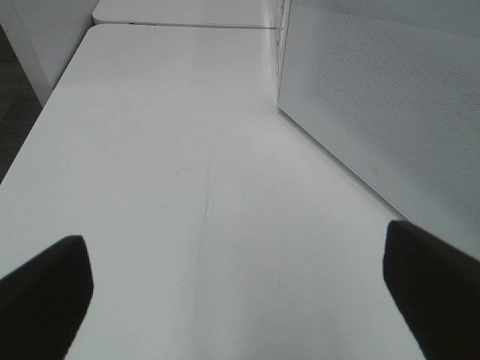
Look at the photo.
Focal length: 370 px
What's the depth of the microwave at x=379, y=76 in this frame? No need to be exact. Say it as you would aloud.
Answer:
fourteen inches
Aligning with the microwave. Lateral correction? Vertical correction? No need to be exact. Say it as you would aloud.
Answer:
six inches right, then one inch up
